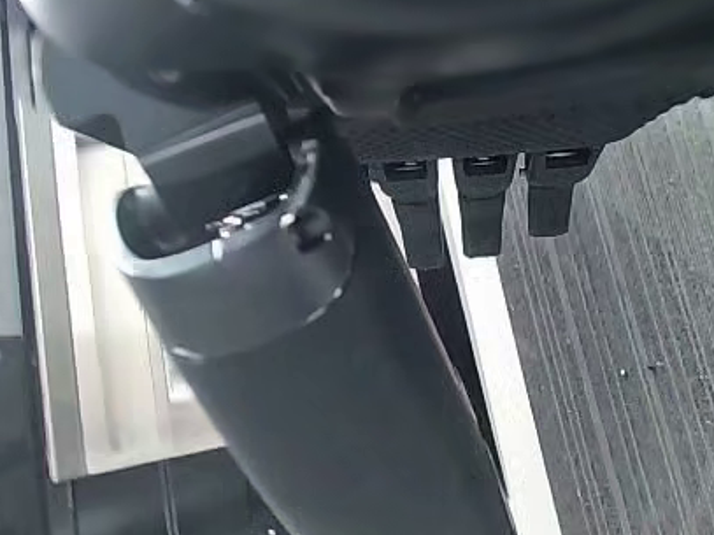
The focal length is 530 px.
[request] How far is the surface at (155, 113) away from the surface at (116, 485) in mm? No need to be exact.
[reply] 420 mm
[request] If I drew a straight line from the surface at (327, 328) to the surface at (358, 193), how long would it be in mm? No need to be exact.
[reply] 18 mm
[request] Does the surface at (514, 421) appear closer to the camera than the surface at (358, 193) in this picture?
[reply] nope
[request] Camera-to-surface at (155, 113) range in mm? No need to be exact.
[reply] 61 mm
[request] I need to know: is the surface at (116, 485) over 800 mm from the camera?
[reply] nope
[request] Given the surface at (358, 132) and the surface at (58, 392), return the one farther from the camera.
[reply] the surface at (58, 392)
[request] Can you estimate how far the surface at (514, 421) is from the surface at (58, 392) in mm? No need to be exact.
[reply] 548 mm
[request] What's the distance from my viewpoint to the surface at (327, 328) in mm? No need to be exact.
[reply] 65 mm
